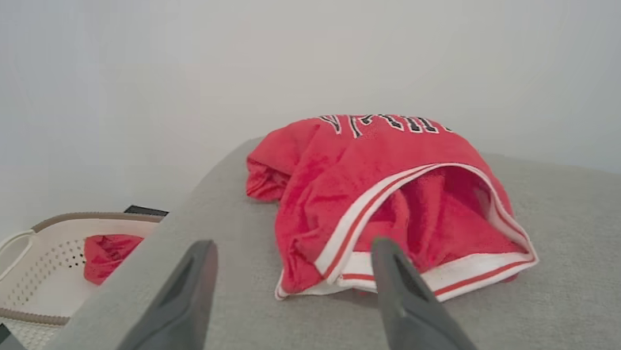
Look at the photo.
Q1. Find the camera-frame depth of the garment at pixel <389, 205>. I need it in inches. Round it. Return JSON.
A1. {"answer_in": 11}

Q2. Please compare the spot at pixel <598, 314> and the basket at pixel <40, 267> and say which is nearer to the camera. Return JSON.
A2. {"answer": "spot at pixel <598, 314>"}

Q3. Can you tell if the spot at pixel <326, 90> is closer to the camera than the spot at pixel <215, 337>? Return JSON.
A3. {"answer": false}

